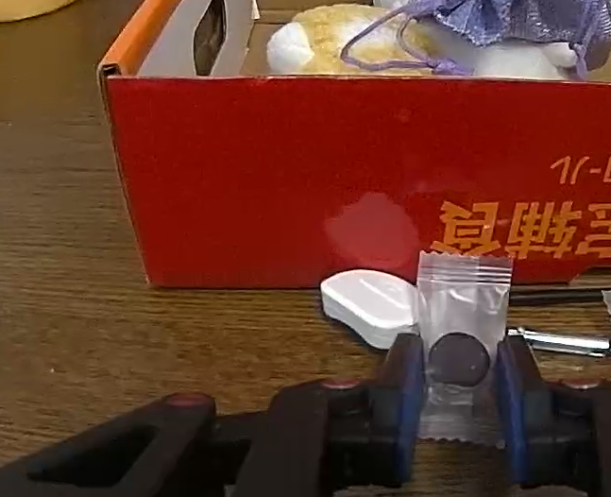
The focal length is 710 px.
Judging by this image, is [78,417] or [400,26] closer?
[78,417]

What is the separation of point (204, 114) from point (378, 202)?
2.03 inches

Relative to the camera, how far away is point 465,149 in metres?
0.175

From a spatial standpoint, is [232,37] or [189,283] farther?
[232,37]

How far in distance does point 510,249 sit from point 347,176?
0.054 metres

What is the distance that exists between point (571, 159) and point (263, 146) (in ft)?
0.265

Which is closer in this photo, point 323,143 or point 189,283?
point 323,143

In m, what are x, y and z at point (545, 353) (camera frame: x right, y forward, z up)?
(0.065, 0.184, -0.030)

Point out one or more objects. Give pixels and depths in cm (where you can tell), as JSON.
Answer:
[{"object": "red box", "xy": [560, 189], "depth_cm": 18.2}, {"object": "clear packet", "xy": [461, 334]}, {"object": "small white case", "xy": [367, 300], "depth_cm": 18.7}]

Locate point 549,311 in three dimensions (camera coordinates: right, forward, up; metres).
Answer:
(0.070, 0.196, -0.019)

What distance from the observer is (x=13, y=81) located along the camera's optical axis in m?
0.346

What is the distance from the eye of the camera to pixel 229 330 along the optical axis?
20.2cm

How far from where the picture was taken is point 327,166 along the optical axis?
0.594 feet

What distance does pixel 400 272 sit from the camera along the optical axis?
0.673ft

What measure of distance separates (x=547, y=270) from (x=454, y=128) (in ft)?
0.195

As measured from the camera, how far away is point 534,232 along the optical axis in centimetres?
19.2

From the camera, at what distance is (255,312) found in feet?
0.679

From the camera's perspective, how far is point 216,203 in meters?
0.191
